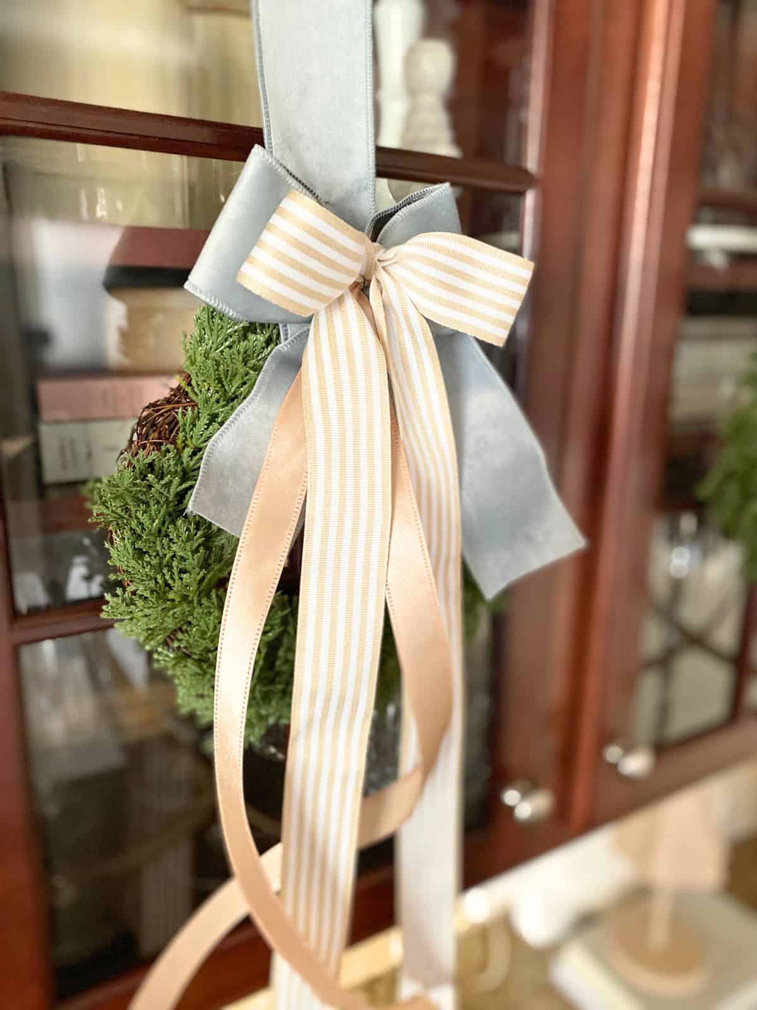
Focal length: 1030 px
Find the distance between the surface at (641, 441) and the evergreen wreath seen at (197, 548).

approx. 445 mm

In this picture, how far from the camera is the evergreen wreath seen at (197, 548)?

approx. 602 mm

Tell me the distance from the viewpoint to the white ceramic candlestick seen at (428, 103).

approx. 744 mm

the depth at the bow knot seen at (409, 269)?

approx. 586 mm

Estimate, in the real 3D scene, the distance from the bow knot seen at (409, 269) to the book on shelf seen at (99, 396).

approx. 222 mm

